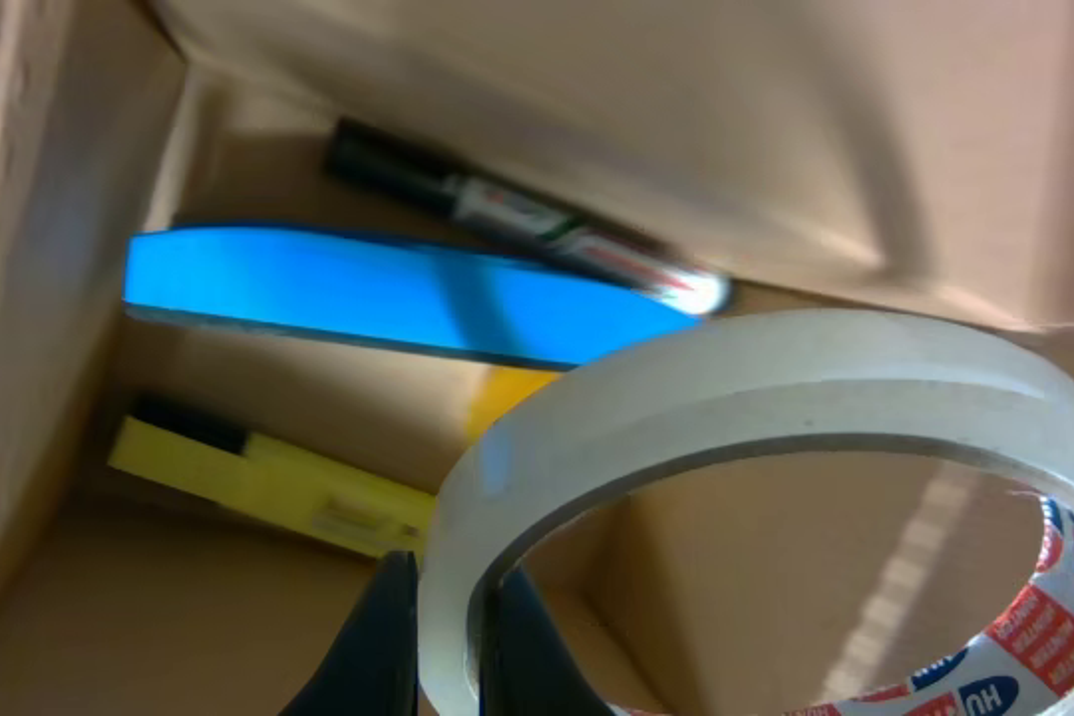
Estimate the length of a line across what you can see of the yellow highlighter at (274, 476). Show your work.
Actual span ≈ 2.3 cm
Edges: (260, 517), (286, 444)
Span in pixels = √((286 - 260)² + (517 - 444)²) = 77 px
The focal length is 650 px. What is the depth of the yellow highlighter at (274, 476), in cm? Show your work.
Depth = focal length · actual span / span in pixels = 650 · 2.3 / 77 = 19.4 cm
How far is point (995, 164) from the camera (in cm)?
12.3
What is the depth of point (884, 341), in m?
0.06
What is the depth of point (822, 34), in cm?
10.8
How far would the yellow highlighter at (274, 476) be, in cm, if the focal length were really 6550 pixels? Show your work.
Depth = focal length · actual span / span in pixels = 6550 · 2.3 / 77 = 195.6 cm
